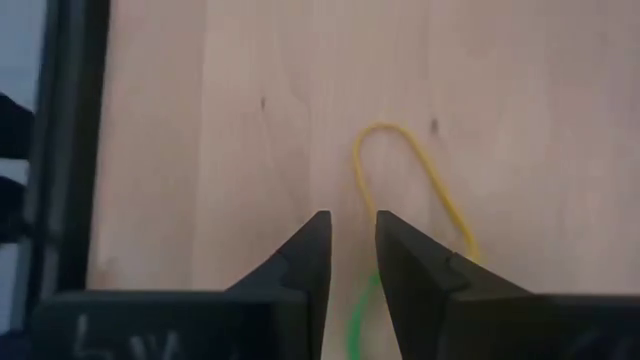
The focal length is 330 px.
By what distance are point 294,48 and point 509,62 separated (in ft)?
0.285

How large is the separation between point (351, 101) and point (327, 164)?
0.090ft

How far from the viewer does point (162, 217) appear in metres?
0.134

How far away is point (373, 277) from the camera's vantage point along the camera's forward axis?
123 mm

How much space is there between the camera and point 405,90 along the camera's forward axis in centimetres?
13.0

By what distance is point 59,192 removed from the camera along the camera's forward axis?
0.135 metres

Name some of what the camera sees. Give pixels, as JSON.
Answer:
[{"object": "green band", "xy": [361, 312]}, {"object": "yellow rubber band", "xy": [406, 175]}]

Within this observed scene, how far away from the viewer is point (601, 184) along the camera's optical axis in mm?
119

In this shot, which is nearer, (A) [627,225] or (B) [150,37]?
(A) [627,225]

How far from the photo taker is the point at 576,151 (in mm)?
122

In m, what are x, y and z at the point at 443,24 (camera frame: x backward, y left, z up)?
(-0.132, -0.051, 0.063)

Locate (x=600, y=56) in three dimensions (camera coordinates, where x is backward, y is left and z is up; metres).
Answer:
(-0.125, -0.110, 0.047)

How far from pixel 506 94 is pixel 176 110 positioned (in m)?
0.135

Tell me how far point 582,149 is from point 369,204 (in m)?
0.083

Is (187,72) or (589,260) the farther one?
(187,72)

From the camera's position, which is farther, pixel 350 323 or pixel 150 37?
pixel 150 37

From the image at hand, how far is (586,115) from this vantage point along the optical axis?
123mm

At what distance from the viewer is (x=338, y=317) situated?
12.2cm
